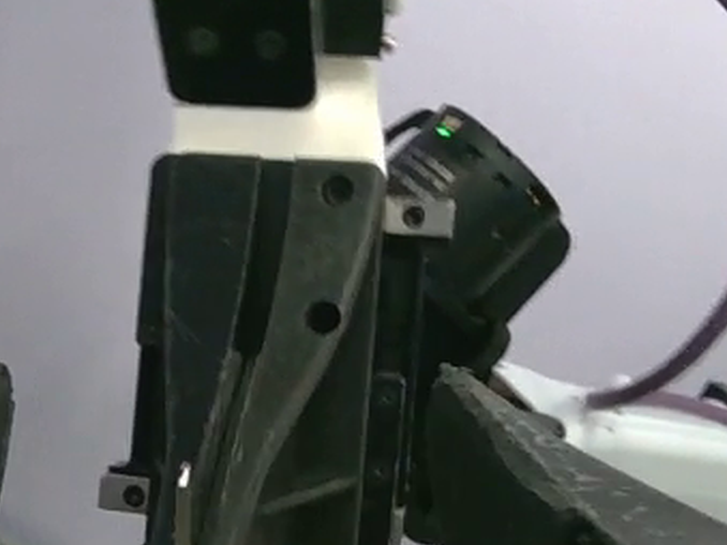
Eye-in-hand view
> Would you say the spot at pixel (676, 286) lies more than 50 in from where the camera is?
No.
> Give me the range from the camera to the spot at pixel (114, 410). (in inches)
Estimated at 31.5 in.
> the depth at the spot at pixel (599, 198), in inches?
Roughly 30.7 in from the viewpoint.
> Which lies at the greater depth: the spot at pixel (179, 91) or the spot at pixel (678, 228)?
The spot at pixel (678, 228), by depth.
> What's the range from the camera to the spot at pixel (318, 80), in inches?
9.3 in from the camera.
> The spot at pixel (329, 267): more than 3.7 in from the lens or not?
Yes.
